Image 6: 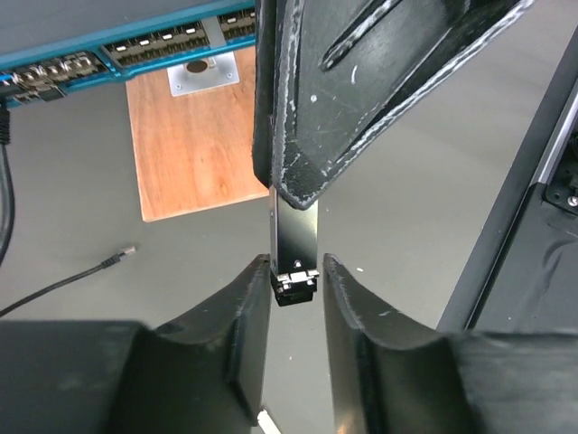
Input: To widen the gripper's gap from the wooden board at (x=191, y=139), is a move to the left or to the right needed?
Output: Right.
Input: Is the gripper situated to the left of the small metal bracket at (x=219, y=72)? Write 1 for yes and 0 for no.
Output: 0
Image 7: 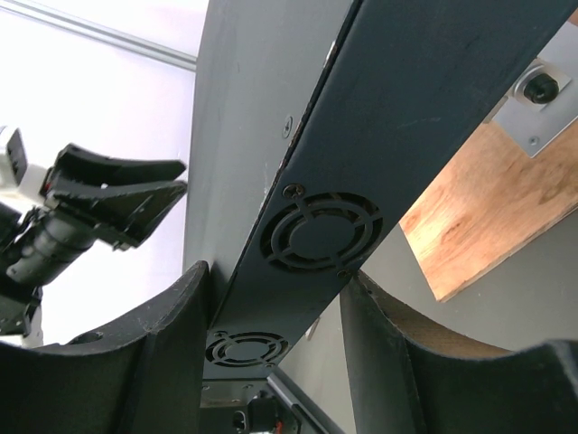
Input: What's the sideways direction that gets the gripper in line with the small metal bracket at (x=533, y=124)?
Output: Right.
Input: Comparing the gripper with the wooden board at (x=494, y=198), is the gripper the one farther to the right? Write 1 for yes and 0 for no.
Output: 0
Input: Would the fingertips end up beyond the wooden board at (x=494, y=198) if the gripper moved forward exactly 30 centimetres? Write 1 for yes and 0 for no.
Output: 1
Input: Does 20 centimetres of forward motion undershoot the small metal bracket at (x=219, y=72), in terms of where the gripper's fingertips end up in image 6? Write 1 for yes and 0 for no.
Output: 1
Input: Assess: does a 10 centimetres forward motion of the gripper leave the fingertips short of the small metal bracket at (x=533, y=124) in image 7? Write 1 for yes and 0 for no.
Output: 1
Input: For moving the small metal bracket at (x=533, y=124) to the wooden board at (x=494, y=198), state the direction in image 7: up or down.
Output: Down.
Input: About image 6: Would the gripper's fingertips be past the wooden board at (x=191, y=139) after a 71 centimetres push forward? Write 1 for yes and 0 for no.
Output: 1
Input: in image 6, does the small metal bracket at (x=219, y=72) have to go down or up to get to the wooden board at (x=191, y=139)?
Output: Down.
